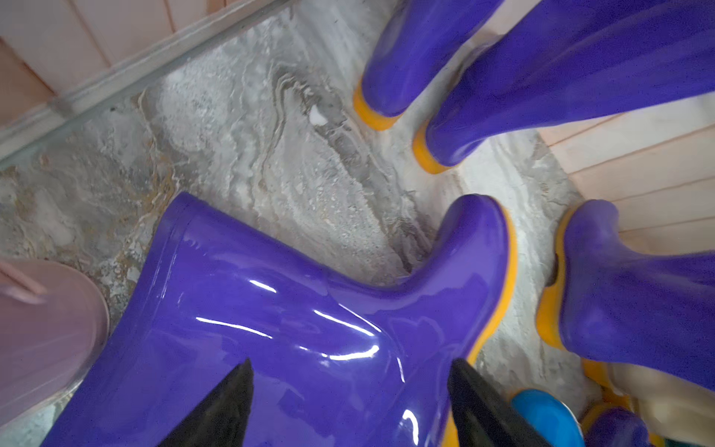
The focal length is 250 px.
Operator: How far from the tips of my gripper is the purple boot located at x=271, y=309? Roughly is fine.
Robot: Around 106 millimetres, I'd say.
